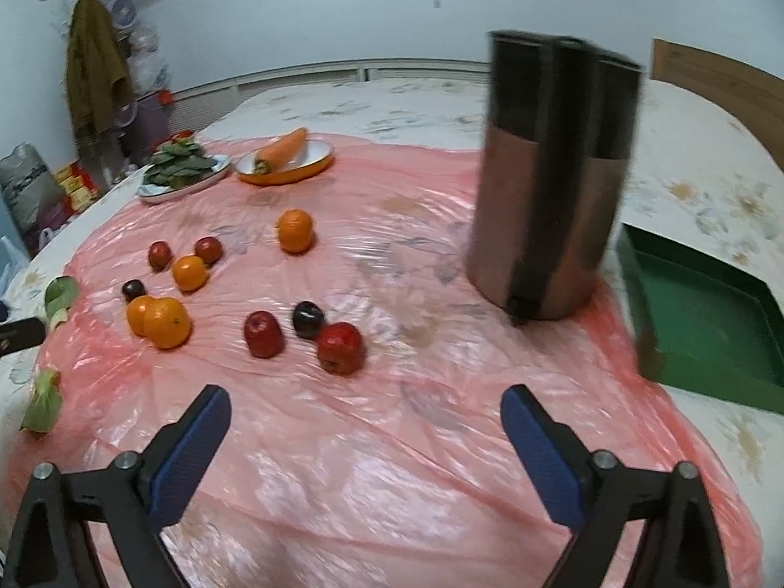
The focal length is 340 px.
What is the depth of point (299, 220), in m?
0.34
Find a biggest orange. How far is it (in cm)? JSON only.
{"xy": [167, 321], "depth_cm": 25.3}
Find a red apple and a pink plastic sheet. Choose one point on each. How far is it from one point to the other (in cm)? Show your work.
Red apple: at (340, 342), depth ~ 22.9 cm
Pink plastic sheet: at (373, 502), depth ~ 15.2 cm
Offset across the image ~ 7.7 cm
Depth offset = 22.9 - 15.2 = 7.7 cm
Total distance = sqrt(offset across the image**2 + depth offset**2) = sqrt(7.7**2 + 7.7**2) = 10.9 cm
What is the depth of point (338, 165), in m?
0.54
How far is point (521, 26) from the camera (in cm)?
134.5
